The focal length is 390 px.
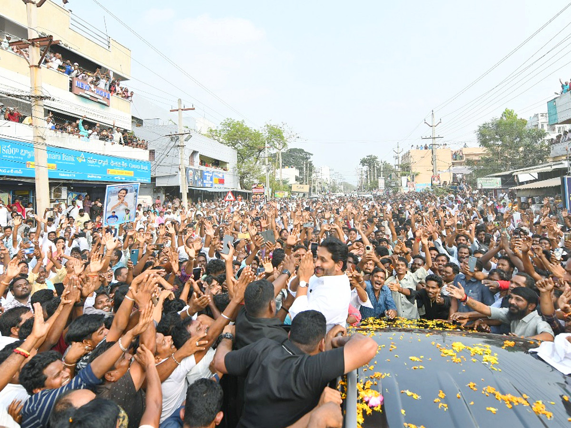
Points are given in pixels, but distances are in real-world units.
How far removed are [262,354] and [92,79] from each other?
2461 cm

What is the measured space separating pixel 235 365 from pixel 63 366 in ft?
4.49

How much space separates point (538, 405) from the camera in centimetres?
205

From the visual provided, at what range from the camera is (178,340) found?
335 cm

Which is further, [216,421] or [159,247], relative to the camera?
[159,247]

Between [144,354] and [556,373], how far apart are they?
2.71 meters

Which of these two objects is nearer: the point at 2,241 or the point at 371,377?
the point at 371,377

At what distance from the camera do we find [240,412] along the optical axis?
2.70 m

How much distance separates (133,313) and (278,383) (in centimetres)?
194

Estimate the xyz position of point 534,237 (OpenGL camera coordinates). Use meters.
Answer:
(5.11, -0.47, -7.94)

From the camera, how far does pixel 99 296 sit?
471cm

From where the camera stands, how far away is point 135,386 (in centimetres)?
273

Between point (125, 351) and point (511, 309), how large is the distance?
3569 mm

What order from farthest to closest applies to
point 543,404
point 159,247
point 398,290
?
point 159,247 → point 398,290 → point 543,404

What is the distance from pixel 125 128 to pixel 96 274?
80.6ft

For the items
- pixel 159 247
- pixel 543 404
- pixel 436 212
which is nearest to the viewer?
pixel 543 404

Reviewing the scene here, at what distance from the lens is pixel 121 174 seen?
2419 cm

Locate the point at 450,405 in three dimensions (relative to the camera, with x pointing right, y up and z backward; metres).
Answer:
(0.89, -1.03, -2.08)

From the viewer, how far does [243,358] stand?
7.54 ft

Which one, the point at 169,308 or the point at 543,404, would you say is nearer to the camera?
the point at 543,404

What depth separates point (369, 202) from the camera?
136 ft

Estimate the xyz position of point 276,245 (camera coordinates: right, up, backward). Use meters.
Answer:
(-0.18, -0.65, -7.91)

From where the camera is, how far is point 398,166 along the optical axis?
77438 mm
